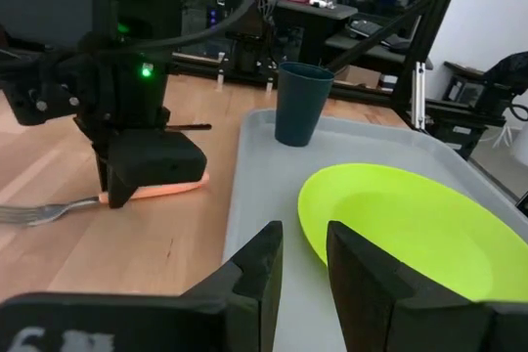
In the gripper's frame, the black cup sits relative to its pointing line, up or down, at 3.6 centimetres up.
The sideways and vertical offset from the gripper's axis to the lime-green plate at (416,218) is 15.8 centimetres to the right and 11.7 centimetres down.
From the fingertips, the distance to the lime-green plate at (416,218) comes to 31.2 centimetres.
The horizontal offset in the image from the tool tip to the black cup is 2.9 centimetres to the right.
